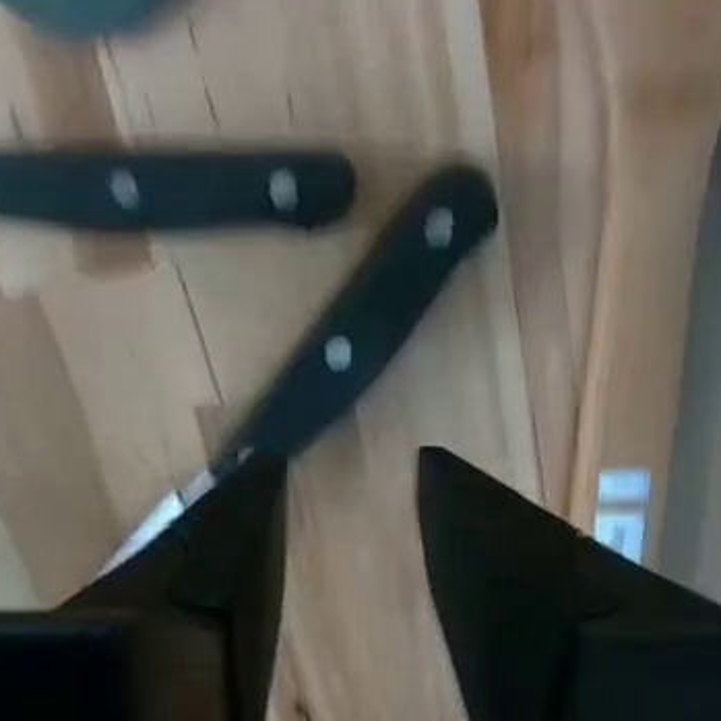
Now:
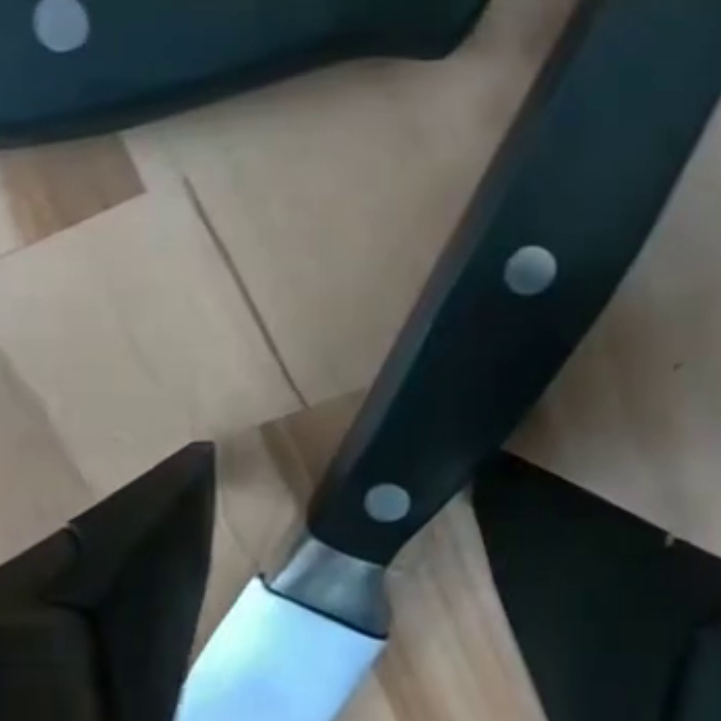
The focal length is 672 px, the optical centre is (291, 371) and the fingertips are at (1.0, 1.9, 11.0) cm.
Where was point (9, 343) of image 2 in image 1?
[61, 336]
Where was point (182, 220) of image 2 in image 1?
[172, 286]
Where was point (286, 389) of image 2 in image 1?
[213, 392]
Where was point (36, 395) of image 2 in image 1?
[68, 368]
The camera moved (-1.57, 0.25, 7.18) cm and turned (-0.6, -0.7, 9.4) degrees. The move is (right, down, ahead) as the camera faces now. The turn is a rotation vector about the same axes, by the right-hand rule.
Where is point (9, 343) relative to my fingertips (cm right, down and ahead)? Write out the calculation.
Match in image 1: (61, 336)
Lens distortion: small
Corrected for the turn = (61, 336) rotated by (0.6, 0.7, -9.4) degrees = (67, 366)
Shift in x = 67 - 9 = 58 px
Pixels from centre = 67 - 291 = -224 px
Depth = (focal length * move right - pixels from centre * move ahead) / shift = (672 * (-1.57) - (-224) * 7.18) / 58 = (-1055.04 - (-1608.32)) / 58 = 553.28 / 58 = 9.5 cm
Right of the camera = (x - centre x) * depth / focal length = (9 - 291) * 9.5 / 672 = -4.0 cm
Down from the camera = (y - centre y) * depth / focal length = (343 - 371) * 9.5 / 672 = -0.4 cm
Offset = (right, down, depth) - fingertips = (-4.0, -0.4, 9.5) - (1.0, 1.9, 11.0) = (-5.0, -2.3, -1.5) cm
Between the fingers? no
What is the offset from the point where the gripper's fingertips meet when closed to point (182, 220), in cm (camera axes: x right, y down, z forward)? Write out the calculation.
Match in image 1: (172, 286)
Lens distortion: small
Corrected for the turn = (172, 286) rotated by (0.6, 0.7, -9.4) degrees = (167, 299)
Shift in y = 299 - 220 = 79 px
Pixels from centre = 299 - 371 = -72 px
Depth = (focal length * move down - pixels from centre * move ahead) / shift = (672 * 0.25 - (-72) * 7.18) / 79 = (168 - (-516.96)) / 79 = 684.96 / 79 = 8.7 cm
Right of the camera = (x - centre x) * depth / focal length = (182 - 291) * 8.7 / 672 = -1.4 cm
Down from the camera = (y - centre y) * depth / focal length = (220 - 371) * 8.7 / 672 = -2.0 cm
Offset = (right, down, depth) - fingertips = (-1.4, -2.0, 8.7) - (1.0, 1.9, 11.0) = (-2.4, -3.9, -2.3) cm
Between the fingers? no
